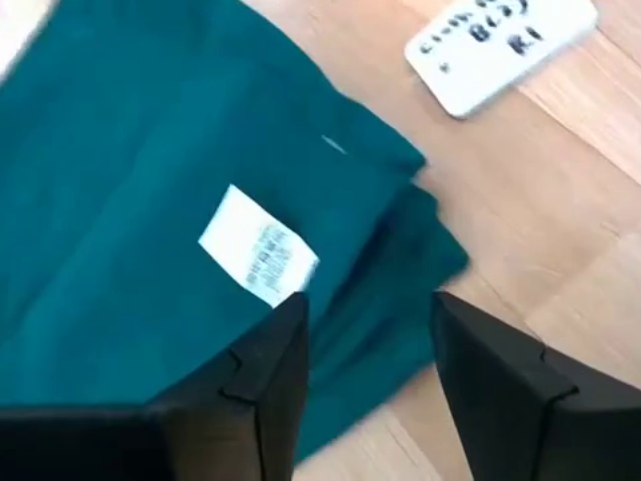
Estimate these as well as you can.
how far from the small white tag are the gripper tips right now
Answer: 6.1 cm.
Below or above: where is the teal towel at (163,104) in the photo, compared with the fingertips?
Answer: Above.
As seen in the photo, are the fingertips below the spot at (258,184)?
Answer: Yes.
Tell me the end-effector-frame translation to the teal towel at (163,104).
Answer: Left: 8.8 cm, up: 4.4 cm, forward: 10.7 cm.
